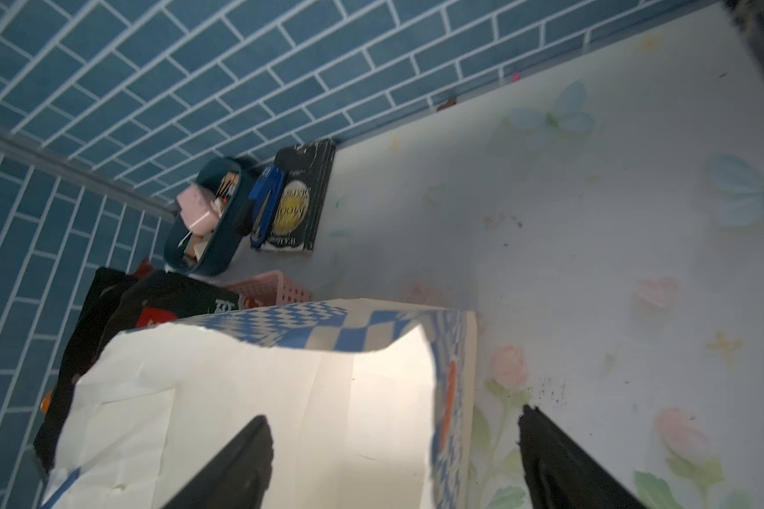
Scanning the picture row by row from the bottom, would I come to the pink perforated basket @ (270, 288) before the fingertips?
No.
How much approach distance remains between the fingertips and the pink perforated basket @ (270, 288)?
~359 mm.
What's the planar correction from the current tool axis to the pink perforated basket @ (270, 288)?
Left by 205 mm, down by 179 mm.
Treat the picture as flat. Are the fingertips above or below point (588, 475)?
Above.
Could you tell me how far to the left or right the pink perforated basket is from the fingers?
Left by 205 mm.
